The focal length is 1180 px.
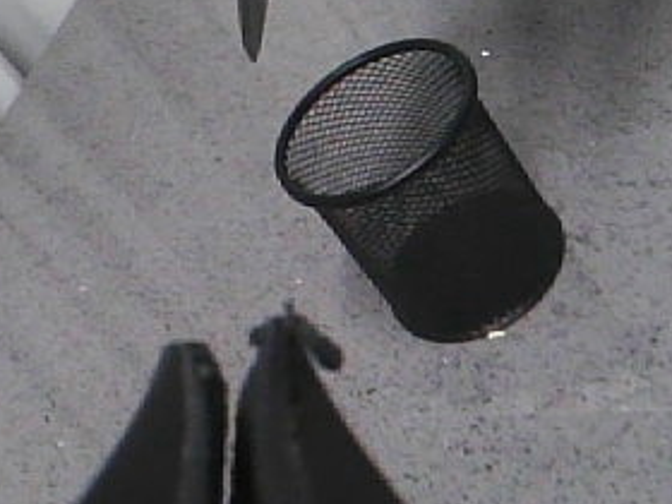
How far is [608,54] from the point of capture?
57.4 cm

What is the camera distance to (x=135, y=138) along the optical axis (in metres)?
0.752

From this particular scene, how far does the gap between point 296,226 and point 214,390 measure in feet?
1.674

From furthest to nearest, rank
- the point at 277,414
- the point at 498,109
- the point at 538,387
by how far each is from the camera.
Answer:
1. the point at 498,109
2. the point at 538,387
3. the point at 277,414

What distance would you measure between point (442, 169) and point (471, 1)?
9.61 inches

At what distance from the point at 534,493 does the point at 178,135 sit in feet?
1.192

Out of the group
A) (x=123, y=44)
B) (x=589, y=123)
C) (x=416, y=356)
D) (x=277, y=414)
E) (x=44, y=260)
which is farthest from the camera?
(x=123, y=44)

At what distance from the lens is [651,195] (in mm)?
505

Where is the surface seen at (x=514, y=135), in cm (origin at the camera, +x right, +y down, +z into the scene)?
(8.5, -5.6, 57.2)

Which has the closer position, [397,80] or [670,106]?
[397,80]

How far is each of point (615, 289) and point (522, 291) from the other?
0.036m

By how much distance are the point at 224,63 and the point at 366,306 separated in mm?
270

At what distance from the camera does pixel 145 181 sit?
0.713 metres

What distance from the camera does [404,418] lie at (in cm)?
49.4

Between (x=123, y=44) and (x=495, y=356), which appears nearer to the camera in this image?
(x=495, y=356)

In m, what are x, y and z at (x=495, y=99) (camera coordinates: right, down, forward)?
(0.080, -0.076, 0.597)

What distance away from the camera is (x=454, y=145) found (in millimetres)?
447

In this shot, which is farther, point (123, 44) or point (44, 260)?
point (123, 44)

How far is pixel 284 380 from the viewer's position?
0.345 ft

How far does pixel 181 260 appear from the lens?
64.2 centimetres

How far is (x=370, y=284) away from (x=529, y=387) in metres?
0.105

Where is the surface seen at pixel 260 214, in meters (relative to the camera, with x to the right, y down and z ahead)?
(-0.040, -0.020, 0.633)

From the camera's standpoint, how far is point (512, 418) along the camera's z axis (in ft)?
1.537
